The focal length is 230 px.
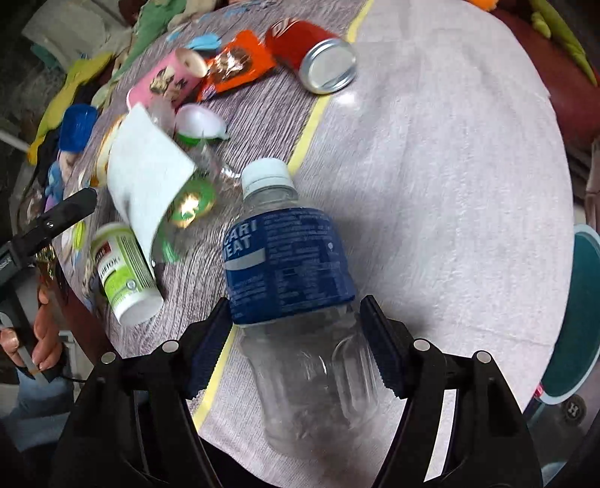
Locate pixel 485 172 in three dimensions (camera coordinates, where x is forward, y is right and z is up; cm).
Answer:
(12.1, 13.8, 5.1)

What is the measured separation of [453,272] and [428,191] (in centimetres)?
5.6

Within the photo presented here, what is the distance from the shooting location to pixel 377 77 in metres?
0.161

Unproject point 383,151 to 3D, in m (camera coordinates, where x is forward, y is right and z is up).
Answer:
(0.148, 0.062, 0.064)

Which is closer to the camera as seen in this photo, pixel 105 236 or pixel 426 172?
pixel 426 172

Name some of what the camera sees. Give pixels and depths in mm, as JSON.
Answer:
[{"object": "plastic bottle", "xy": [288, 262], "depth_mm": 91}, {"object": "can", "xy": [311, 52], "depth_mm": 127}, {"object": "wrapper", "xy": [236, 63], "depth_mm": 175}, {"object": "small jar", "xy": [124, 273], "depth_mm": 153}, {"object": "round worktop", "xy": [450, 187], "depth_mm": 129}, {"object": "paper sheet", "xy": [146, 180], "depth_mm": 144}]

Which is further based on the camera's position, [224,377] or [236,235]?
[224,377]

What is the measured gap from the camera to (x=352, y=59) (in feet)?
0.461

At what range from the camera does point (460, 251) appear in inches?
4.75

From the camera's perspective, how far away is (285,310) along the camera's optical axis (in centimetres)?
8.5

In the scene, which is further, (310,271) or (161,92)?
(161,92)

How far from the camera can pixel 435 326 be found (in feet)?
0.386

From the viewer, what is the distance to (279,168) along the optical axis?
12.7 centimetres

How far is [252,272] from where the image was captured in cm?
9.3

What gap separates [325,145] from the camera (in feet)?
0.539

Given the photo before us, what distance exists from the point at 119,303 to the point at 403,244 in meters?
0.217

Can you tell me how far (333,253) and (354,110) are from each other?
13.3cm

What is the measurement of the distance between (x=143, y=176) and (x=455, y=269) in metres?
0.230
